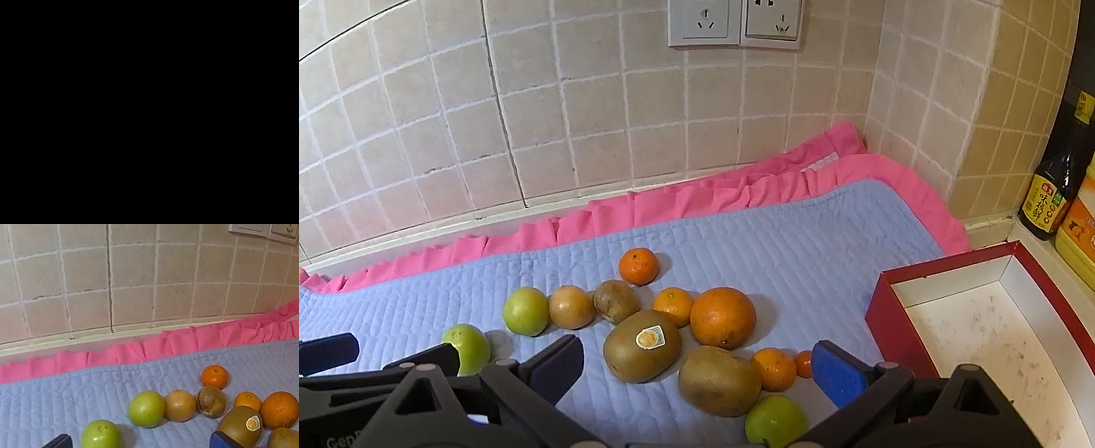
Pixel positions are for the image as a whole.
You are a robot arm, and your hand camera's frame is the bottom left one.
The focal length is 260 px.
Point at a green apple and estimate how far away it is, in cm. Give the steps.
Location: (101, 440)
Opposite edges: (80, 441), (123, 441)
Size in pixels = 123 - 80 = 43 px
Physical size ~ 4.8 cm
Depth = focal length * physical size / size in pixels = 260 * 4.8 / 43 = 29.0 cm
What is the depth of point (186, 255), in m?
0.395
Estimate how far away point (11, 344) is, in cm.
42.1
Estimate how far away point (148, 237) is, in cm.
36.0
